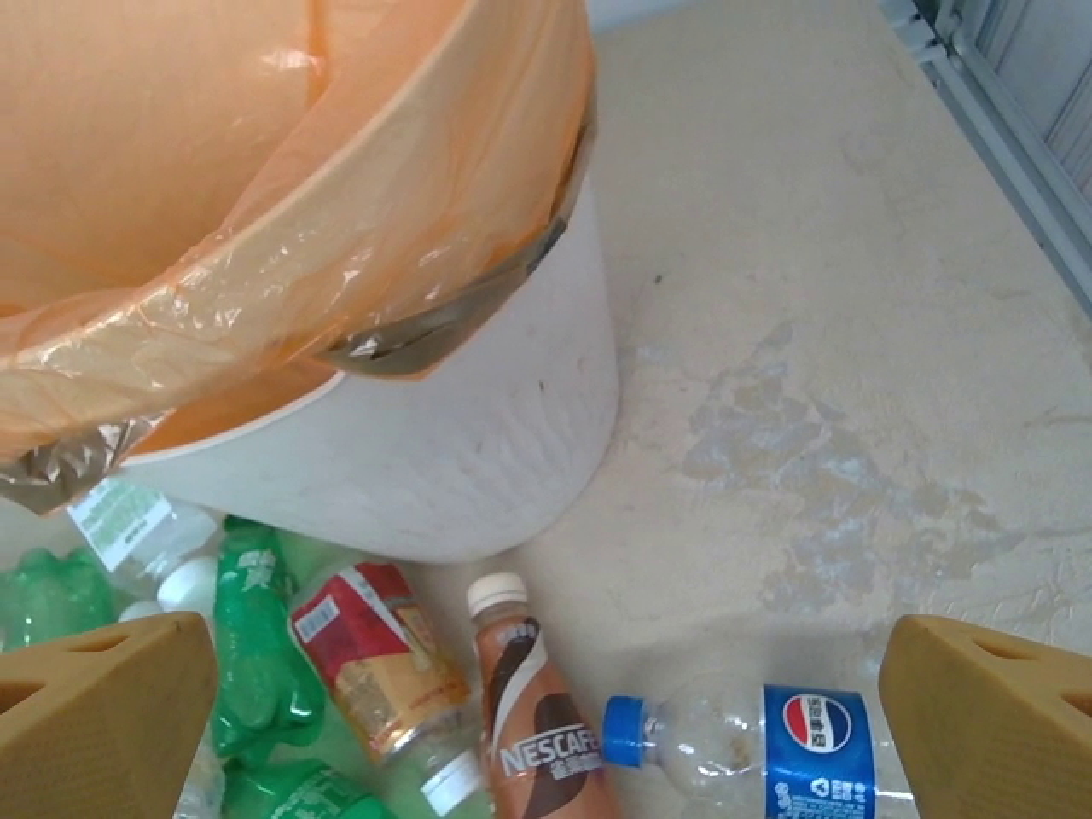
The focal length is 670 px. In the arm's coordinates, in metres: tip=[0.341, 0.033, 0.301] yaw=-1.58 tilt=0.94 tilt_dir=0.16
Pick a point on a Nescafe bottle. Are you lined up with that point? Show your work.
Nescafe bottle: pixel (543, 734)
Where the gripper would land if lowered straight down: (673, 705)
Error right in the image ≈ -0.058 m
Error up in the image ≈ -0.013 m
Image right, in the arm's axes = (cos(yaw), sin(yaw)) = (cos(-1.58), sin(-1.58)) = (-0.009, -1.000)
Image up, in the arm's axes = (-sin(yaw), cos(yaw)) = (1.000, -0.009)
Move = error right · image right + error up · image up = -0.058 · (-0.009, -1.000) + (-0.013) · (1.000, -0.009) = (-0.012, 0.058) m
Target = tip + move = (0.341, 0.033) + (-0.012, 0.058) = (0.329, 0.091) m
Distance to move = √((-0.012)² + 0.058²) = 0.059 m
Lined up (within 0.02 m)? 0.059 ≥ 0.02, so no
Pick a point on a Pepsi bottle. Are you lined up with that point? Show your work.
Pepsi bottle: pixel (768, 743)
Where the gripper would land if lowered straight down: (673, 705)
Error right in the image ≈ 0.040 m
Error up in the image ≈ -0.016 m
Image right, in the arm's axes = (cos(yaw), sin(yaw)) = (cos(-1.58), sin(-1.58)) = (-0.009, -1.000)
Image up, in the arm's axes = (-sin(yaw), cos(yaw)) = (1.000, -0.009)
Move = error right · image right + error up · image up = 0.040 · (-0.009, -1.000) + (-0.016) · (1.000, -0.009) = (-0.016, -0.040) m
Target = tip + move = (0.341, 0.033) + (-0.016, -0.040) = (0.325, -0.007) m
Distance to move = √((-0.016)² + (-0.040)²) = 0.043 m
Lined up (within 0.02 m)? 0.043 ≥ 0.02, so no
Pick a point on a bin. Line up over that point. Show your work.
Bin: pixel (427, 444)
Where the gripper would land if lowered straight down: (673, 705)
Error right in the image ≈ -0.067 m
Error up in the image ≈ 0.078 m
Image right, in the arm's axes = (cos(yaw), sin(yaw)) = (cos(-1.58), sin(-1.58)) = (-0.009, -1.000)
Image up, in the arm's axes = (-sin(yaw), cos(yaw)) = (1.000, -0.009)
Move = error right · image right + error up · image up = -0.067 · (-0.009, -1.000) + 0.078 · (1.000, -0.009) = (0.079, 0.066) m
Target = tip + move = (0.341, 0.033) + (0.079, 0.066) = (0.420, 0.099) m
Distance to move = √(0.079² + 0.066²) = 0.103 m
Already lined up (within 0.02 m)? 0.103 ≥ 0.02, so no
